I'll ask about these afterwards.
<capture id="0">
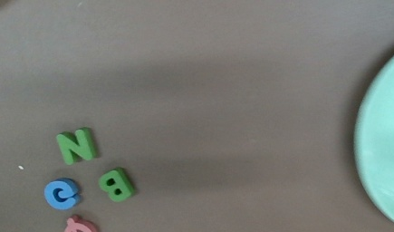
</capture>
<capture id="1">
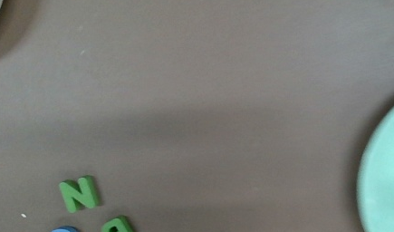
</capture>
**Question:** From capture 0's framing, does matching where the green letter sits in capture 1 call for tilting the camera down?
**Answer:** no

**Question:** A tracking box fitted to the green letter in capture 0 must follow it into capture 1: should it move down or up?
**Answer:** down

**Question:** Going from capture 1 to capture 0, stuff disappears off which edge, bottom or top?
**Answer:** top

